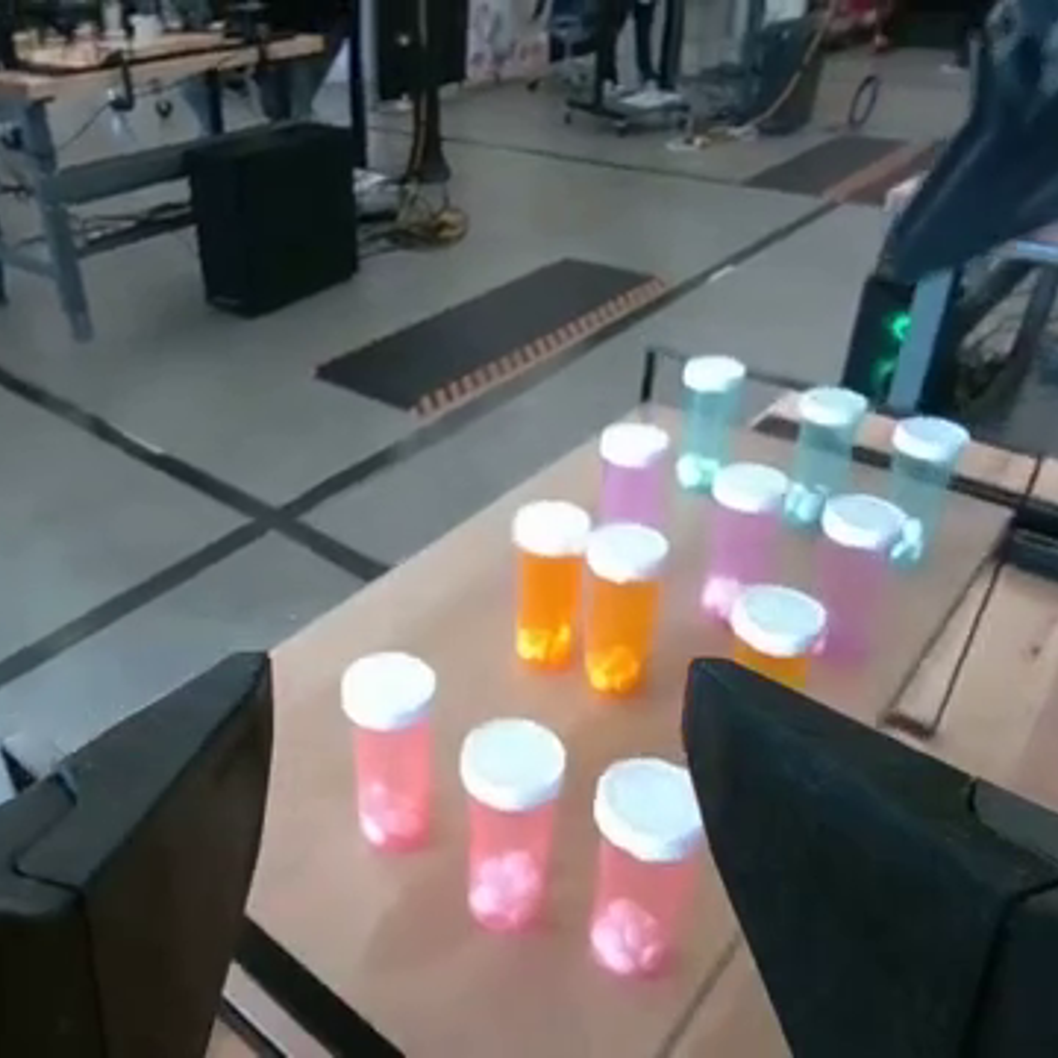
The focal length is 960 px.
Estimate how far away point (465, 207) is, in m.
4.40
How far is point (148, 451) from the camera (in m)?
2.56
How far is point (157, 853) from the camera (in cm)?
6.6
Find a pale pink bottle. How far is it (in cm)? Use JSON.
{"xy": [650, 833], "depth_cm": 22.3}
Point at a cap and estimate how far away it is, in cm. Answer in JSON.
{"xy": [389, 680], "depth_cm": 26.8}
